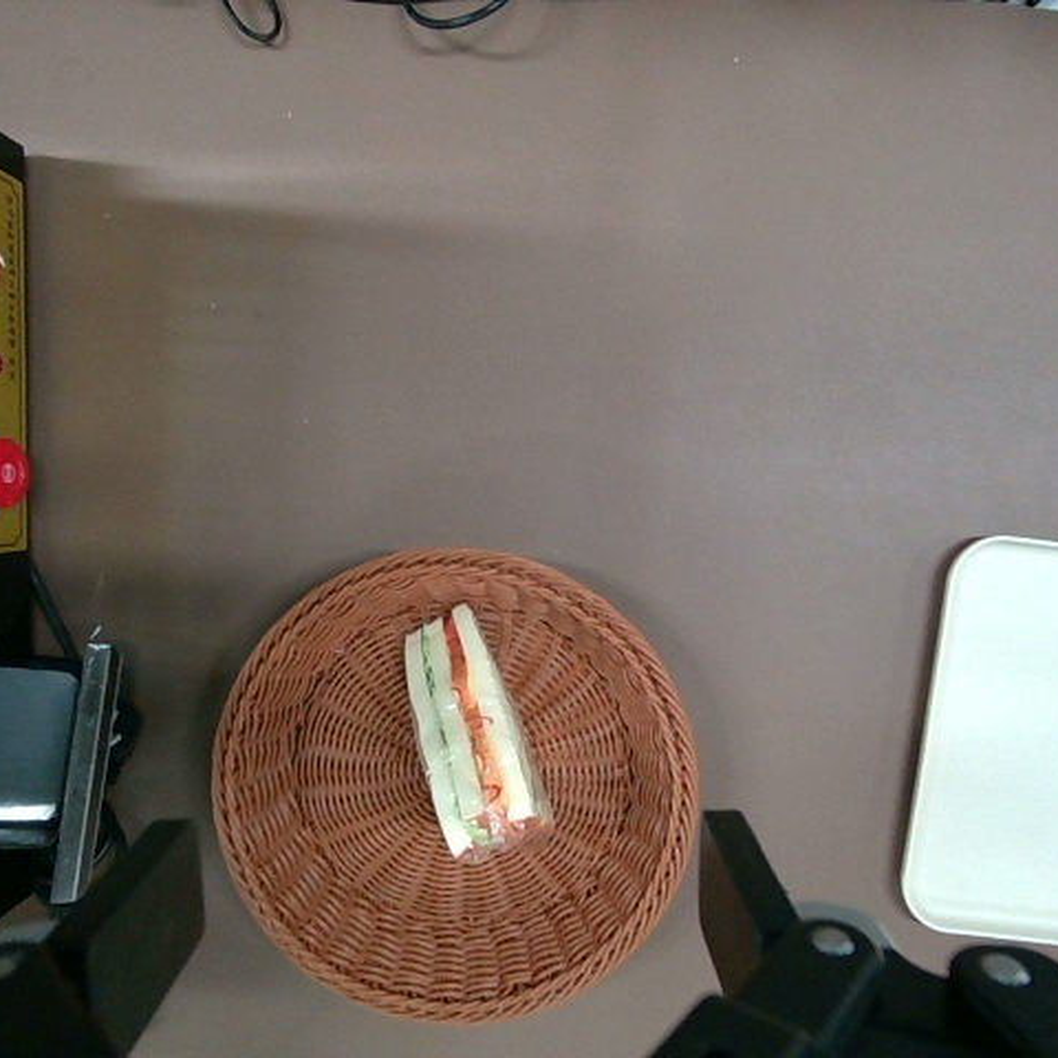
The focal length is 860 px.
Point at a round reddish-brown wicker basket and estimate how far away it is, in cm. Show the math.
Location: (344, 871)
Endpoints: (214, 785), (695, 785)
Size in the image = 695 - 214 = 481 px
Physical size ≈ 29.1 cm
Depth = focal length · physical size / size in the image = 860 · 29.1 / 481 = 52.0 cm
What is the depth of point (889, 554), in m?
0.556
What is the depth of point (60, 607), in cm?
56.3
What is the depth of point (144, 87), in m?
0.543
